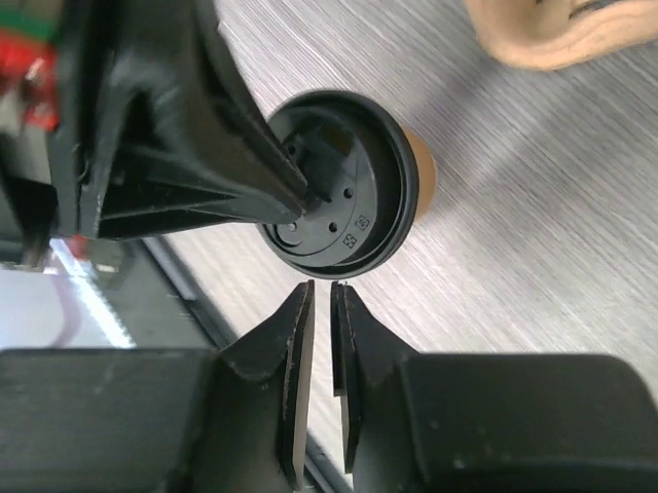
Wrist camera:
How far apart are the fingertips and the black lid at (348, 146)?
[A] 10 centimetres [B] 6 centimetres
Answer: B
